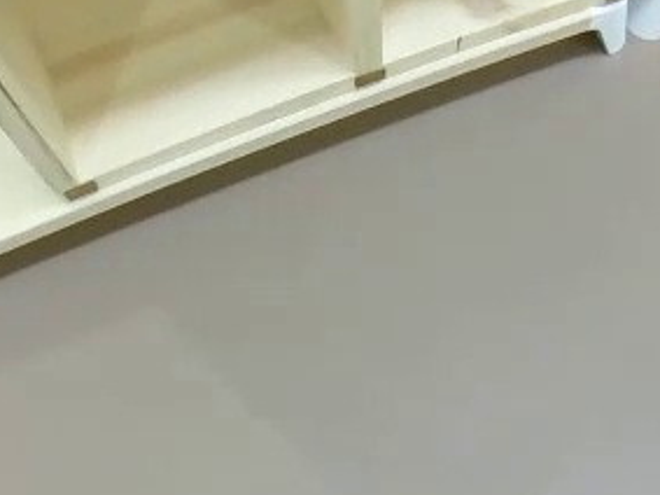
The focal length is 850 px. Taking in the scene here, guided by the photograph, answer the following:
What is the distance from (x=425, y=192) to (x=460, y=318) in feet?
0.289

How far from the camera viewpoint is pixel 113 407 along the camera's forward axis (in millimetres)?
515

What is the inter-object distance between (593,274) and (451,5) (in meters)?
0.193

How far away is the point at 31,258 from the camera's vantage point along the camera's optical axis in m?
0.556

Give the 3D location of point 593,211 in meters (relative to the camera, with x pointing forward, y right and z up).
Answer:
(0.547, 0.176, 0.026)

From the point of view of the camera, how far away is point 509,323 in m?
0.522

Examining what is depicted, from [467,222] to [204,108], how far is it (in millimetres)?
183

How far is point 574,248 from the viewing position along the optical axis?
21.20 inches

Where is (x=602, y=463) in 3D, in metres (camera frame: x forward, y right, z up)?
(0.488, 0.169, -0.127)

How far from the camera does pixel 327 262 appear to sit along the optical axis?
543 mm

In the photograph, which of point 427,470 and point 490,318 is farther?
point 490,318

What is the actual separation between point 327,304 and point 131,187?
0.142 metres

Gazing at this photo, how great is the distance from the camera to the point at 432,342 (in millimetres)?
521

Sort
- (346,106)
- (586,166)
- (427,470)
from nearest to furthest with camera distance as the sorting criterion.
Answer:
(427,470)
(346,106)
(586,166)

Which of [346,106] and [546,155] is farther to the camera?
[546,155]

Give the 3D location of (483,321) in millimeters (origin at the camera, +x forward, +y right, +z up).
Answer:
(524, 97, -45)

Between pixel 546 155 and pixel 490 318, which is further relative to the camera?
pixel 546 155

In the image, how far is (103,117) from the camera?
0.511m

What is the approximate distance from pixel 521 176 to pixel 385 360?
155mm

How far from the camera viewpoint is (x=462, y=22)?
1.710 ft

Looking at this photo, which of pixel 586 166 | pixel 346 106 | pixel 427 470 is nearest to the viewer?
pixel 427 470

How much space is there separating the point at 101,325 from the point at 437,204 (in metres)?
0.234

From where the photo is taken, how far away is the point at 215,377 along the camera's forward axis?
0.519m
